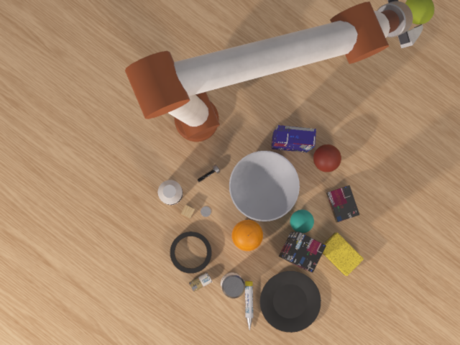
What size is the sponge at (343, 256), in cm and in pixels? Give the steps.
Real span ≈ 9.3 cm
Endpoints: (327, 240), (354, 268)
Span in the image = √((354 − 327)² + (268 − 240)²) = 39 px
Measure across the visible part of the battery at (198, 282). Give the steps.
Real span ≈ 4.9 cm
Endpoints: (191, 286), (210, 276)
Span in the image = √((210 − 191)² + (286 − 276)²) = 21 px
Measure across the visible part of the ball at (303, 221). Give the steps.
Real span ≈ 5.4 cm
Endpoints: (290, 221), (313, 221)
Span in the image = 313 − 290 = 23 px
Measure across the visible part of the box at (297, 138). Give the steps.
Real span ≈ 10.2 cm
Endpoints: (272, 136), (315, 141)
Span in the image = √((315 − 272)² + (141 − 136)²) = 43 px
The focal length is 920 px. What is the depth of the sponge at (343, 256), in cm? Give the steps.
Distance from the camera = focal length × real span / span in the image = 920 × 9.3 / 39 = 219.4 cm
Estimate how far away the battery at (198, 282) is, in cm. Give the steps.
Distance from the camera = focal length × real span / span in the image = 920 × 4.9 / 21 = 214.7 cm
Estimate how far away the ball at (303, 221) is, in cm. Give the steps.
Distance from the camera = focal length × real span / span in the image = 920 × 5.4 / 23 = 216.0 cm
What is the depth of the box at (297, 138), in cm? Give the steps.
Distance from the camera = focal length × real span / span in the image = 920 × 10.2 / 43 = 218.2 cm
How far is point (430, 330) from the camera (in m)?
2.21
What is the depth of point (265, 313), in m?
2.19
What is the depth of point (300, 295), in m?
2.20
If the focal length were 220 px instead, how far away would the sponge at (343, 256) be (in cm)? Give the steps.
Distance from the camera = focal length × real span / span in the image = 220 × 9.3 / 39 = 52.5 cm
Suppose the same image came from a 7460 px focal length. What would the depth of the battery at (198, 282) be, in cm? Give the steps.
Distance from the camera = focal length × real span / span in the image = 7460 × 4.9 / 21 = 1740.7 cm
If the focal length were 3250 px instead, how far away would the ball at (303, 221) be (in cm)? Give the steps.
Distance from the camera = focal length × real span / span in the image = 3250 × 5.4 / 23 = 763.0 cm
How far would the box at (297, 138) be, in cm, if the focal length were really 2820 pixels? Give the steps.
Distance from the camera = focal length × real span / span in the image = 2820 × 10.2 / 43 = 668.9 cm
